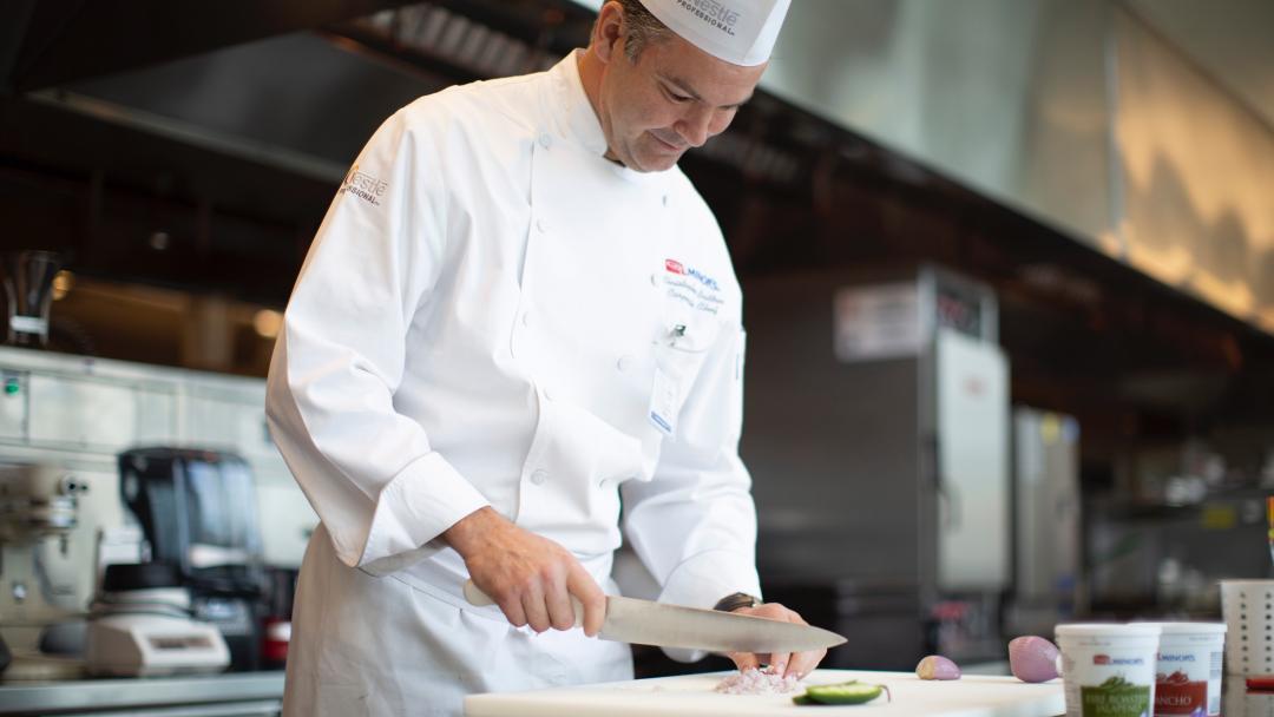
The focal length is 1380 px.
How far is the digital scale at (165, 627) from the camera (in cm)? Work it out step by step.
Edge pixels: (82, 656), (231, 656)
Physical size ~ 28.0 cm
Size in the image = 231 - 82 = 149 px
Distance from the camera = focal length * physical size / size in the image = 1380 * 28.0 / 149 = 259.3 cm
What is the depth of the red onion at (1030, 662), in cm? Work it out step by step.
Edge pixels: (1008, 657), (1059, 657)
Physical size ~ 5.8 cm
Size in the image = 1059 - 1008 = 51 px
Distance from the camera = focal length * physical size / size in the image = 1380 * 5.8 / 51 = 156.9 cm
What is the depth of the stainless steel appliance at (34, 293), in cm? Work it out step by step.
Edge pixels: (30, 250), (30, 347)
Physical size ~ 20.8 cm
Size in the image = 347 - 250 = 97 px
Distance from the camera = focal length * physical size / size in the image = 1380 * 20.8 / 97 = 295.9 cm
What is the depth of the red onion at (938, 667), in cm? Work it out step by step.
Edge pixels: (915, 669), (961, 670)
Physical size ~ 5.2 cm
Size in the image = sqrt((961 - 915)**2 + (670 - 669)**2) = 46 px
Distance from the camera = focal length * physical size / size in the image = 1380 * 5.2 / 46 = 156.0 cm
